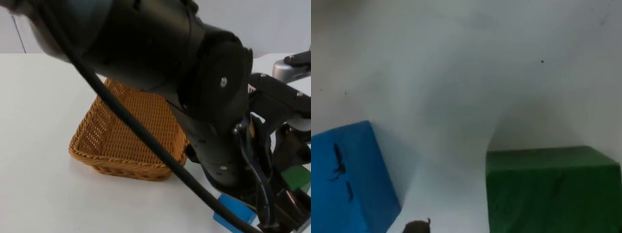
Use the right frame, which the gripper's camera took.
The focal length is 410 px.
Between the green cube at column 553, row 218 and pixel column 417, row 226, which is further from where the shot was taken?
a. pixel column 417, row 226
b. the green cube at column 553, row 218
b

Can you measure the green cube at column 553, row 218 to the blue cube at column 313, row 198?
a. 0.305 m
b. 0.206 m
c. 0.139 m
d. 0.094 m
d

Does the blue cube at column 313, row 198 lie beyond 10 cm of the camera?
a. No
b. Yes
b

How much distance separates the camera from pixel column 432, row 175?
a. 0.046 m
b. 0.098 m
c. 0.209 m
c

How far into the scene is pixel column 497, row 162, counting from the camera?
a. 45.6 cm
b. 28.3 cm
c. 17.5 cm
c

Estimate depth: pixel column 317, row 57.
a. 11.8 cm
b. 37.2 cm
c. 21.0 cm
c

